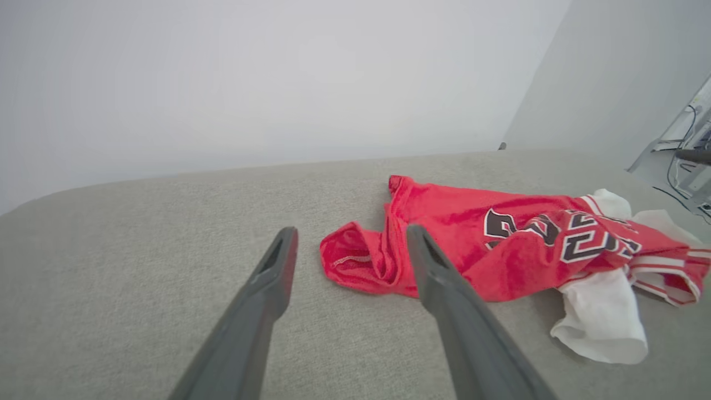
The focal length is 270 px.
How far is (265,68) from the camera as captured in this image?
45.0cm

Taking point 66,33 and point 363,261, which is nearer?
point 363,261

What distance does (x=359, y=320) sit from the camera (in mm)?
230

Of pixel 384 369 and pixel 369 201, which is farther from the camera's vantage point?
pixel 369 201

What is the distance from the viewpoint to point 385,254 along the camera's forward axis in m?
0.23

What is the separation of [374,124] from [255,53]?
265 mm

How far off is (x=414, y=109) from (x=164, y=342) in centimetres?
56.9

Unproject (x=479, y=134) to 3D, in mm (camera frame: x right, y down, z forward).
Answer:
(331, -151, 715)

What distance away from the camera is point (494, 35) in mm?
562

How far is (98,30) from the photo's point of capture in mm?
346

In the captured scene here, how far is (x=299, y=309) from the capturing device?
233mm

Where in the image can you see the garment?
(500, 239)

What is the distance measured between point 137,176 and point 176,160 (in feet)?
0.24

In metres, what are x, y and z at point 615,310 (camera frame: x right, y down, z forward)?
(0.207, 0.094, 0.204)

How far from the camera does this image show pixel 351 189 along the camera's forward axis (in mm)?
362

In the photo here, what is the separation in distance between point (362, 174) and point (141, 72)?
361mm

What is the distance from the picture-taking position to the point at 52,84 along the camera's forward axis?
0.36 metres

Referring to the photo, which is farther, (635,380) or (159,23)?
(159,23)
